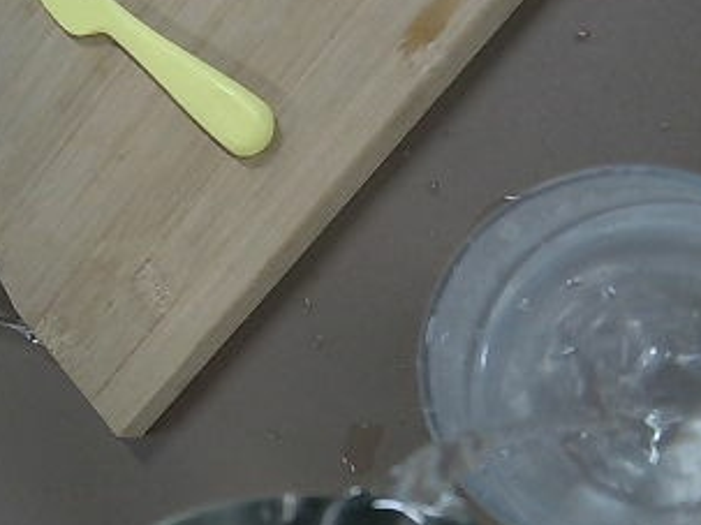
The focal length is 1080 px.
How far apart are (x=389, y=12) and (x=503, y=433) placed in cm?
24.9

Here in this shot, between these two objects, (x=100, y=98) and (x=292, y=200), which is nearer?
(x=292, y=200)

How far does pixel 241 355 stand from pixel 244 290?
0.030 metres

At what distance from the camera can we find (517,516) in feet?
0.584

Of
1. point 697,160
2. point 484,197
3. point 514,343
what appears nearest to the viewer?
point 514,343

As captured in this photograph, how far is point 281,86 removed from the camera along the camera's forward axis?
0.413 metres

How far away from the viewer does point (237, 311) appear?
0.409 meters

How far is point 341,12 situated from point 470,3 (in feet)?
0.158

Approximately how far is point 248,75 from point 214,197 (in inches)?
1.91

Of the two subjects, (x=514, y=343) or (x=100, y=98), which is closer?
(x=514, y=343)

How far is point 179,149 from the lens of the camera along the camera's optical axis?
1.398 ft

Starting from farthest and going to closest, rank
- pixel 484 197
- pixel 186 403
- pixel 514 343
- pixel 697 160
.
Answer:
pixel 186 403, pixel 484 197, pixel 697 160, pixel 514 343

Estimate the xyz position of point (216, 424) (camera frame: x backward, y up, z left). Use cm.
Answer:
(-41.8, -6.4, 5.2)

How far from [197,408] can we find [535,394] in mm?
254

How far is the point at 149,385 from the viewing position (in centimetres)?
41.3

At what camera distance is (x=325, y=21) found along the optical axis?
0.411 meters

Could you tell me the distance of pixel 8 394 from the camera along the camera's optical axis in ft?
1.507

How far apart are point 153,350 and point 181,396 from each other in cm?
2.5

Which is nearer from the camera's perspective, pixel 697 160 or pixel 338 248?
pixel 697 160

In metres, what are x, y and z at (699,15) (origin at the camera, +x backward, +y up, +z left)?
(-0.377, 0.080, -0.112)

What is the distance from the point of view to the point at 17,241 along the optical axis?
0.450 m

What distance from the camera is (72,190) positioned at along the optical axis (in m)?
0.443

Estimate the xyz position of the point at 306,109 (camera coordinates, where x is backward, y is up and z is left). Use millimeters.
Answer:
(-408, 56, 17)
